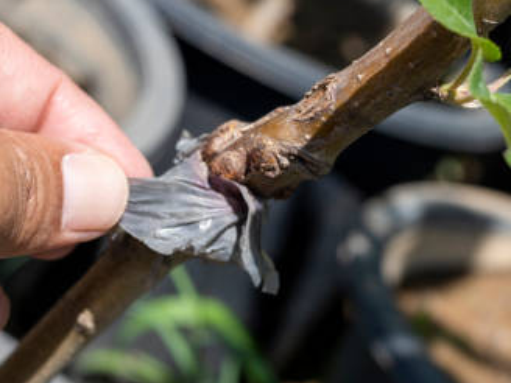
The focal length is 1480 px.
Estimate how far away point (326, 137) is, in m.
0.402
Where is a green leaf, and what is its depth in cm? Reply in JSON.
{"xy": [207, 323], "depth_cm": 70.6}
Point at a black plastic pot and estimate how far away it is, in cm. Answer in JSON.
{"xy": [260, 63], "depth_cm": 74.3}
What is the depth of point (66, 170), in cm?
43.2
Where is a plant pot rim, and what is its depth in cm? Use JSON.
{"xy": [222, 33], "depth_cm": 74.9}
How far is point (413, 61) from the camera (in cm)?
38.8
